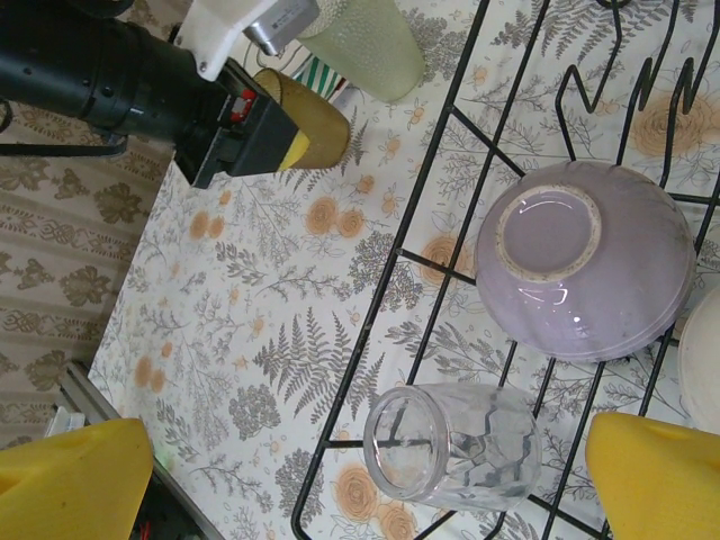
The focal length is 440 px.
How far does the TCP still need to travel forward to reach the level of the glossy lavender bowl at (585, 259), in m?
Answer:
Roughly 0.112m ahead of the tips.
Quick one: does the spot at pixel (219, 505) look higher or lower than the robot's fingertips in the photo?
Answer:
The spot at pixel (219, 505) is lower in the photo.
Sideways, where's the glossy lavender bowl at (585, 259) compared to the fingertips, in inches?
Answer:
From here, 4.0in to the right.
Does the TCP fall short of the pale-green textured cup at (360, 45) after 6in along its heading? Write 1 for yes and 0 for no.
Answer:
1
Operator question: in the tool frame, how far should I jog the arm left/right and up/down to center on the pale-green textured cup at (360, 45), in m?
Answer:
The gripper should go 0.001m to the left and 0.086m up.
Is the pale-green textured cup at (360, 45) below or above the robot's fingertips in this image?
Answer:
The pale-green textured cup at (360, 45) appears above the robot's fingertips in the image.
